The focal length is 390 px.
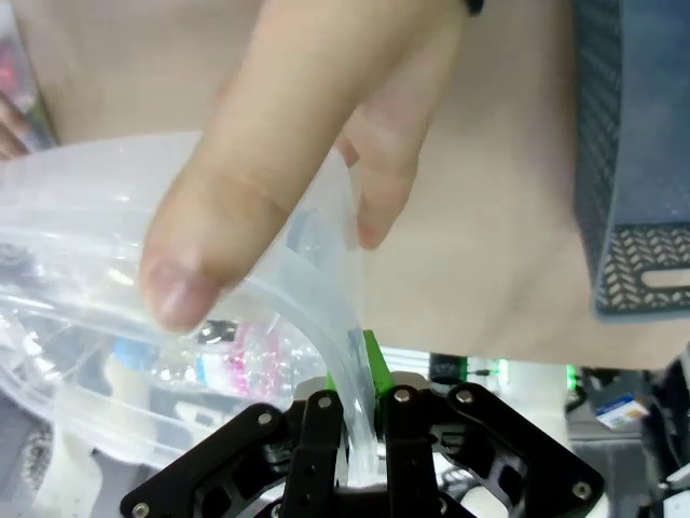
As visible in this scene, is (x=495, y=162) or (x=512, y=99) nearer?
(x=512, y=99)

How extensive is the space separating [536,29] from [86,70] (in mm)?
466

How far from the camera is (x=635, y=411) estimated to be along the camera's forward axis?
1283 mm

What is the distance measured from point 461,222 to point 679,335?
1.316ft

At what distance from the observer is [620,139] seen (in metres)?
0.181

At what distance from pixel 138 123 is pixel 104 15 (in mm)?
137

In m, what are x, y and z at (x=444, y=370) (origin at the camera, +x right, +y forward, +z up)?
(0.189, 0.713, -0.196)

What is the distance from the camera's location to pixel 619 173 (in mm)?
195

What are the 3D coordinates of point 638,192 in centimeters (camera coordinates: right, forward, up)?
(29.4, 30.9, 7.5)

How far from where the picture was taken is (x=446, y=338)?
1.727 feet

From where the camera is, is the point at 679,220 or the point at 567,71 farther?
the point at 679,220

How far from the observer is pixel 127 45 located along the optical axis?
31.8cm

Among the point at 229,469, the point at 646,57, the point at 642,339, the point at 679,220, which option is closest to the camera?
the point at 229,469

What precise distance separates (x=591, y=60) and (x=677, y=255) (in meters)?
0.216

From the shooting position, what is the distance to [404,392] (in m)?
0.109

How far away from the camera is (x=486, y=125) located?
0.314 m

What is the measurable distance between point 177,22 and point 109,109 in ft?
0.498

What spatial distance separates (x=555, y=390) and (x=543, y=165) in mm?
455

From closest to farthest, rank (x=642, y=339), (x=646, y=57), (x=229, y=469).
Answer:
(x=229, y=469)
(x=646, y=57)
(x=642, y=339)

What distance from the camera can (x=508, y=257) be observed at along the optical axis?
0.408 meters

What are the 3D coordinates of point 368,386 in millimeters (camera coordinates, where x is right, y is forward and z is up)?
(7, 121, -38)

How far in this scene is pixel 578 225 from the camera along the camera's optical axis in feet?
1.066

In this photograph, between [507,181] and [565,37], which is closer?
[565,37]
